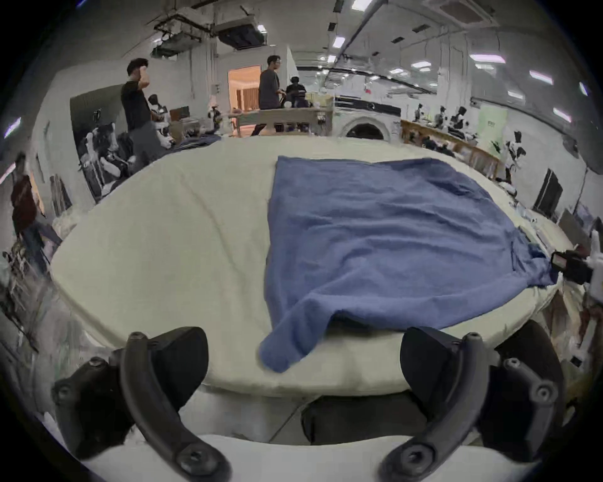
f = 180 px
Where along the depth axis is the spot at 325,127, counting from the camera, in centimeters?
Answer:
134.7 centimeters.
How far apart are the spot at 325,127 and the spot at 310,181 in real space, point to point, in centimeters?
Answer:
132.8 centimeters.
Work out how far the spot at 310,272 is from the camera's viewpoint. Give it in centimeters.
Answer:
18.7 centimeters.
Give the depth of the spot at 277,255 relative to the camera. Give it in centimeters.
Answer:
20.5 centimeters.
